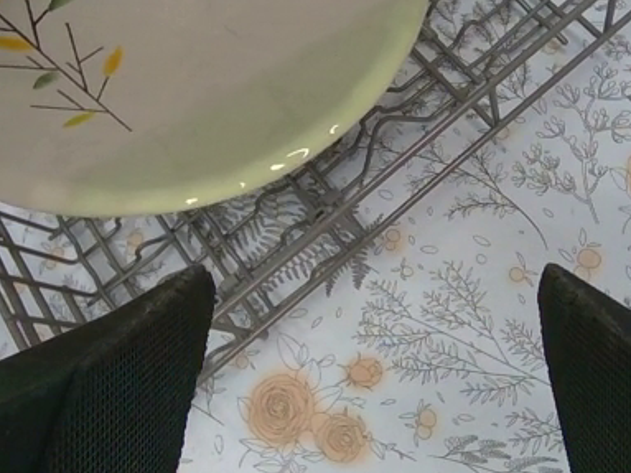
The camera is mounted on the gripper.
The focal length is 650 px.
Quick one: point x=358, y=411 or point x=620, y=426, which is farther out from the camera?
point x=358, y=411
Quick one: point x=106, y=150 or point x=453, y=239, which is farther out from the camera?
point x=453, y=239
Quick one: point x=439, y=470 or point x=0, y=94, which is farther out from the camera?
point x=439, y=470
